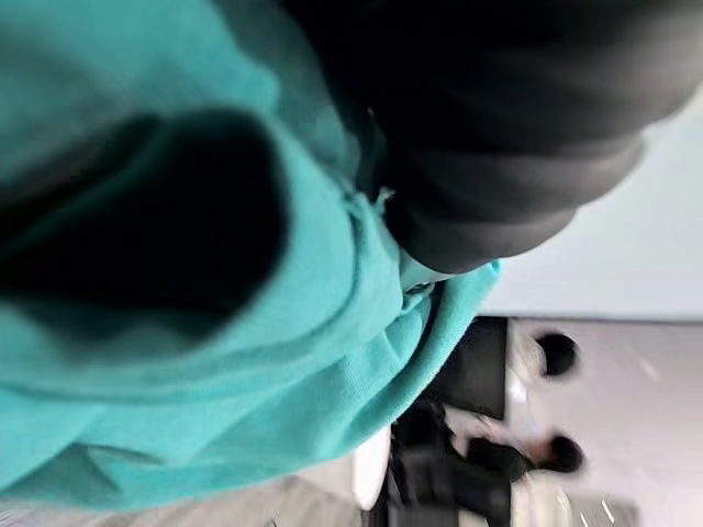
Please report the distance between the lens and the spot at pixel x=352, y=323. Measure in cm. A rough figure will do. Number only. 10
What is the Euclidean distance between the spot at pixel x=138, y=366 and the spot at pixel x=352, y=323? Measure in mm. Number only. 52
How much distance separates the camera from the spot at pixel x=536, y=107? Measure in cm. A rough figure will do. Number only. 7
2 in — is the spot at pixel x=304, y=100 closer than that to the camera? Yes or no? No.
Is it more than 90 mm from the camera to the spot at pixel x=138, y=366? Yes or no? No.
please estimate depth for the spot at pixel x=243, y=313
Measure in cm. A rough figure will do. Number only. 8
